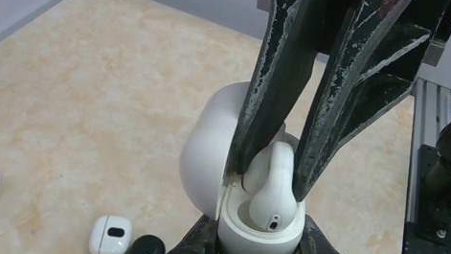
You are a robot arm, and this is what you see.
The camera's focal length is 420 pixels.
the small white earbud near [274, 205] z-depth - 11.1 cm
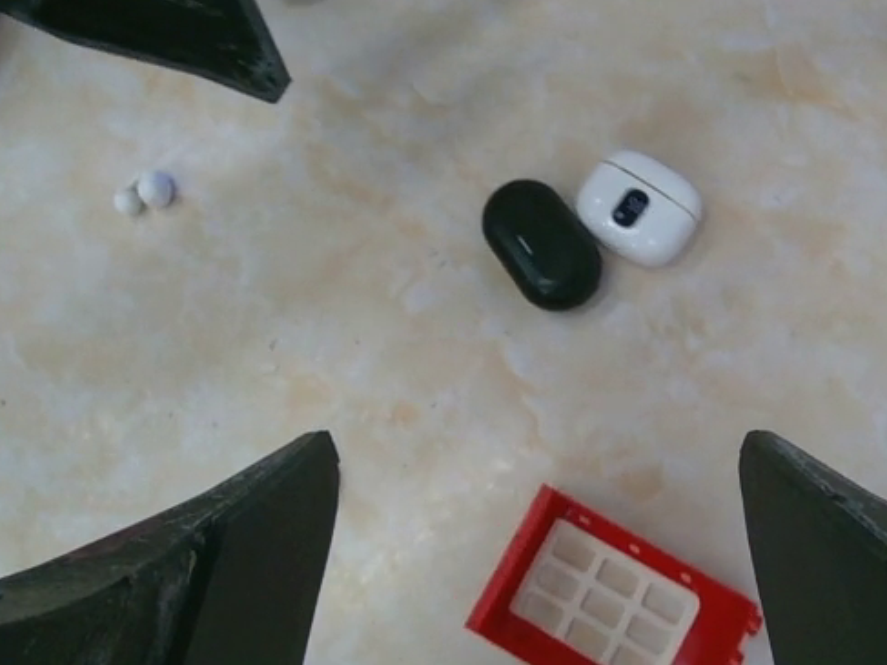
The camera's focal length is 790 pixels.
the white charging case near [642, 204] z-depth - 35.1 cm
